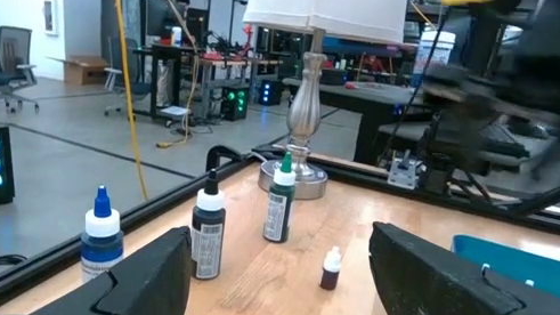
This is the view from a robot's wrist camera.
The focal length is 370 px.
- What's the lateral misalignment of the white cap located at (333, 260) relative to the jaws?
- Right 8.9 cm
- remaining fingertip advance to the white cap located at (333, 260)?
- 25.6 cm
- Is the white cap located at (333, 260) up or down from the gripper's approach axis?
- Down
